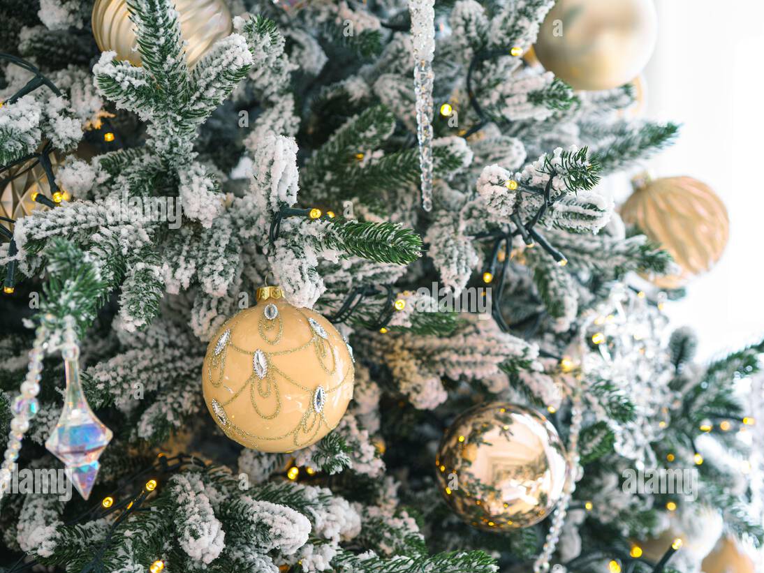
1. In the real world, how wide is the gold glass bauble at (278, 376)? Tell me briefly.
It's about 8 cm across.
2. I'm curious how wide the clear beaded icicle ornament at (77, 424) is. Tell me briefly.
Something like 3 cm.
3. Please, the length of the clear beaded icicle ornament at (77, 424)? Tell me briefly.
Probably 9 cm.
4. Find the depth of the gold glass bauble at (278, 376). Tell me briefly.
Somewhere near 58 cm.
